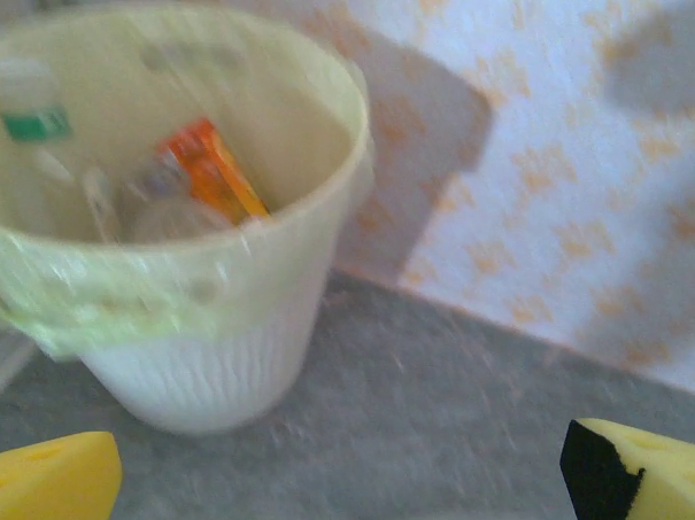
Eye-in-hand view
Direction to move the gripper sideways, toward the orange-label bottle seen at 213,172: left.
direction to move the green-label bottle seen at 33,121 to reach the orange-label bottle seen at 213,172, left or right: right
